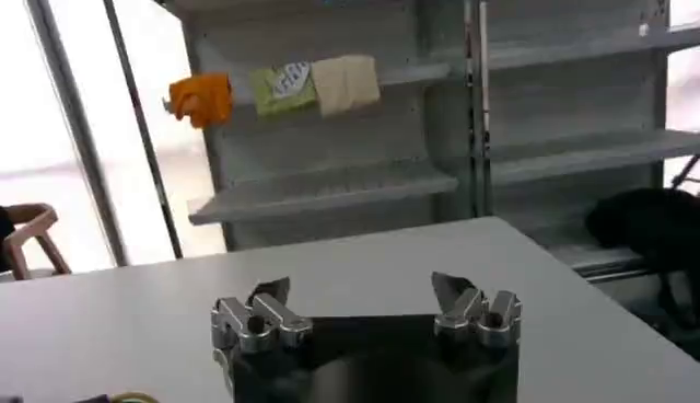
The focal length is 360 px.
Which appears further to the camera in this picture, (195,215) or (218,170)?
(218,170)

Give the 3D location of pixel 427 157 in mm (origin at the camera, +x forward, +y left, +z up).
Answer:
(1552, -312, 219)

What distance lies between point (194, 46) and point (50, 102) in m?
0.867

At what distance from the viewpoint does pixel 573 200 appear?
1624mm

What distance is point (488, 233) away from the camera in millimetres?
607

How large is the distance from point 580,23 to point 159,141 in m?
1.920

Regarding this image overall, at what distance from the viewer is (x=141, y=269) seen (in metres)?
0.652

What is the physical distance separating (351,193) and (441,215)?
518 mm

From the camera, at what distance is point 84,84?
1.683 meters

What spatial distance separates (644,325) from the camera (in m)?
0.347

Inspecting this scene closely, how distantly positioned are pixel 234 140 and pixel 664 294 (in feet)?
5.535

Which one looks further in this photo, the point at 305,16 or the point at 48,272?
the point at 48,272

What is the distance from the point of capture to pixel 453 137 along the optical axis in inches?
49.19

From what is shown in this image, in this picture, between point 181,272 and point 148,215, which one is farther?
point 148,215

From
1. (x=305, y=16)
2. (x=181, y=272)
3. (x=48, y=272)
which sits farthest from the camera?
(x=48, y=272)

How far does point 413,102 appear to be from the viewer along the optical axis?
149.4 cm

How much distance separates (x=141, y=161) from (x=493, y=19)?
5.619 ft

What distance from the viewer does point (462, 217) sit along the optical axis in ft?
4.146

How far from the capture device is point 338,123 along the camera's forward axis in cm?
151.0

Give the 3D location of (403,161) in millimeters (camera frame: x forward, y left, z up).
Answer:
(1534, -206, 198)

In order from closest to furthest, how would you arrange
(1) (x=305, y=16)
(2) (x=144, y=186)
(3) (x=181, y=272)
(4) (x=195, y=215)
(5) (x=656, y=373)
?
(5) (x=656, y=373) < (3) (x=181, y=272) < (4) (x=195, y=215) < (1) (x=305, y=16) < (2) (x=144, y=186)

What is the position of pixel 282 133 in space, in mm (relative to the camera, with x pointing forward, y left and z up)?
(1514, 299, 314)

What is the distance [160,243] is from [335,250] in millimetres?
1603
